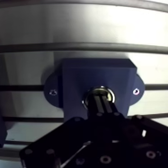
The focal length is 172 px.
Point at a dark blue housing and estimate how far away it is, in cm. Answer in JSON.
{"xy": [73, 76], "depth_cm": 16.6}
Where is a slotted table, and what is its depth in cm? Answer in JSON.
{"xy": [60, 31], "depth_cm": 16.8}
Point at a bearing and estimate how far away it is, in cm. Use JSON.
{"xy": [109, 93], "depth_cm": 17.2}
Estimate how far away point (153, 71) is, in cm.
19.1
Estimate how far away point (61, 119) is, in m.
0.232
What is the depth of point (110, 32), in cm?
16.8
